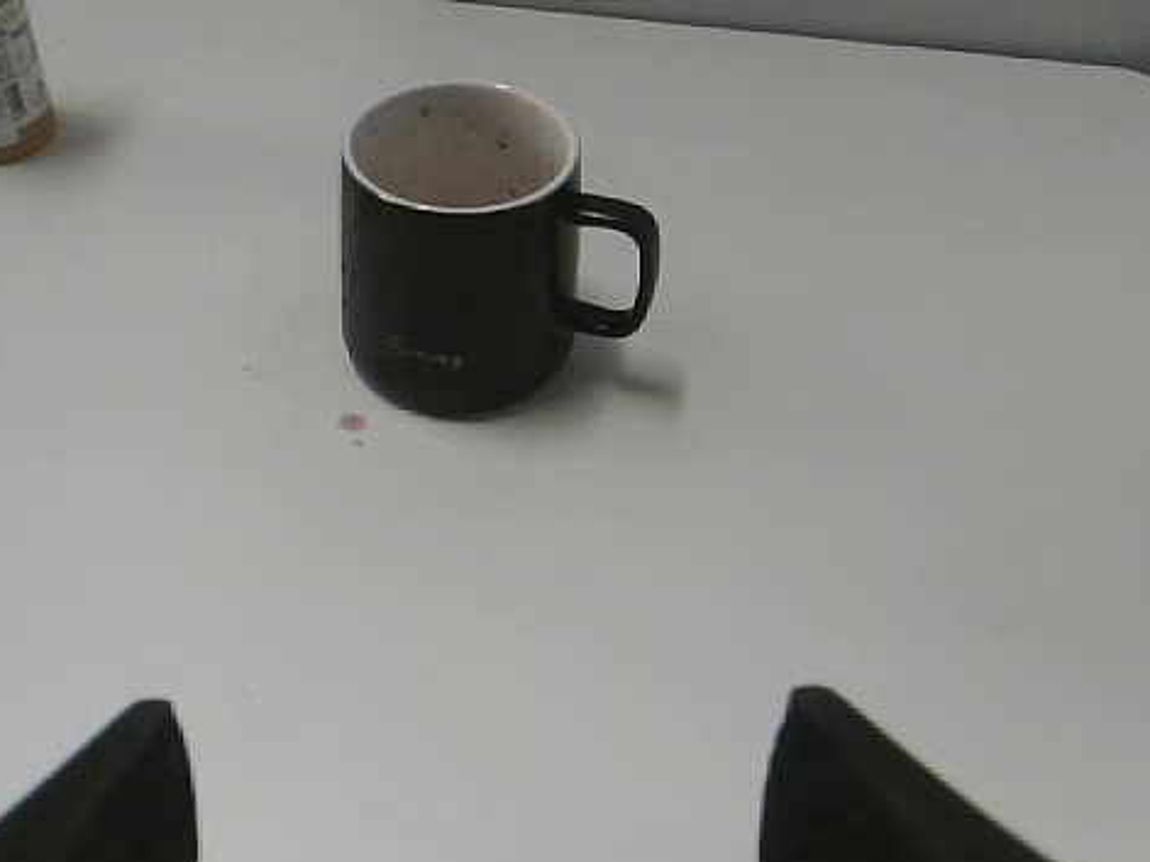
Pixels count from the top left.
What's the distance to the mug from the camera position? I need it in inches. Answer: 15.3 inches
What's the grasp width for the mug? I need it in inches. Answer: 4.3 inches
